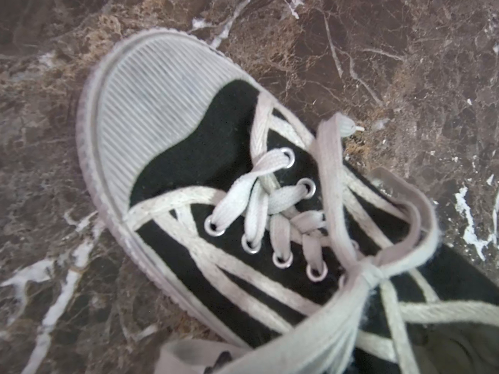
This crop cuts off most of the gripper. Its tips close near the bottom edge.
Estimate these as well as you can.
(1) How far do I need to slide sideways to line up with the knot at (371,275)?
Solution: Compared with the fingertips, the knot at (371,275) sits off to the side by 1.3 in right.
